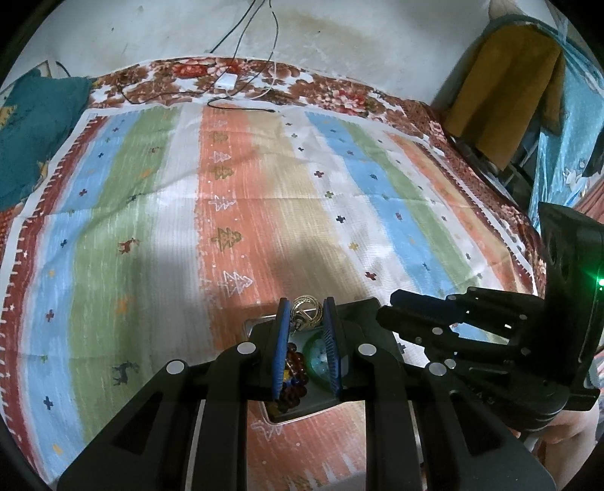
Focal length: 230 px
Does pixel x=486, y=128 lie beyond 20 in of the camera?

yes

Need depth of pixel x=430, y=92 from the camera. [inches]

The depth is 40.0 in.

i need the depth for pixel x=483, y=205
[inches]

Somewhere near 28.2 in.

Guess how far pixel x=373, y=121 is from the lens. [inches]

About 31.8 in.

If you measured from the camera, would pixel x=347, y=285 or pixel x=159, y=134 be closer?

It's pixel x=347, y=285.

